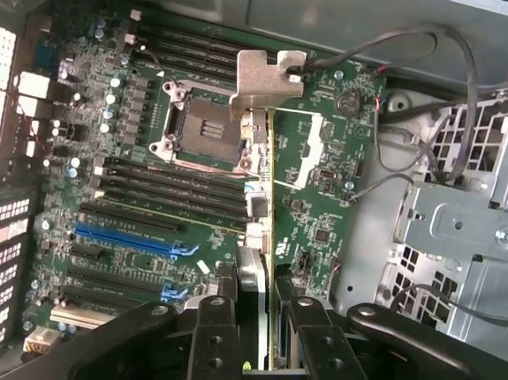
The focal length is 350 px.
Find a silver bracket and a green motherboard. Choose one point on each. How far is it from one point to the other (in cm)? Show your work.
Silver bracket: pixel (445, 221), depth ≈ 24.4 cm
Green motherboard: pixel (140, 221), depth ≈ 31.6 cm
Gap in the image plane ≈ 23.5 cm
Depth gap = 31.6 - 24.4 = 7.2 cm
Distance = √(gap in the image plane² + depth gap²) = √(23.5² + 7.2²) = 24.6 cm
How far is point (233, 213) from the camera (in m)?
0.318
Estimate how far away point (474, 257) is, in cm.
25.1
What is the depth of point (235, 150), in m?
0.314
